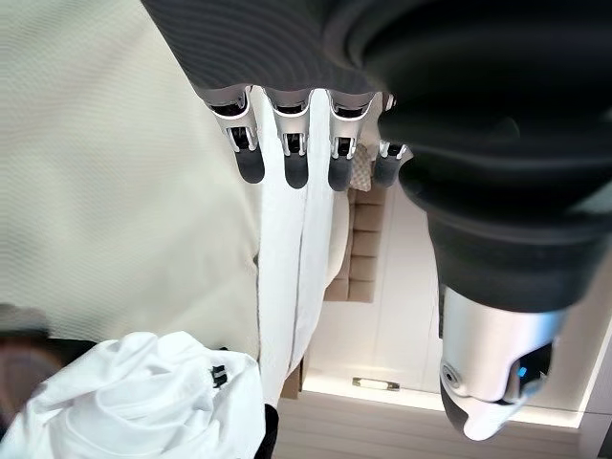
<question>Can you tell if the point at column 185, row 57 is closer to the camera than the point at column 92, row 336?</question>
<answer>Yes</answer>
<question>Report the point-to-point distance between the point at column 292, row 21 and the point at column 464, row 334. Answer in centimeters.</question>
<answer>Around 8.7 cm.</answer>
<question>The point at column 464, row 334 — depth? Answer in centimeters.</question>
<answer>The point at column 464, row 334 sits about 8.0 cm away.</answer>
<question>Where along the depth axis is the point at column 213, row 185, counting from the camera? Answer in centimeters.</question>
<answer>About 38.2 cm.</answer>
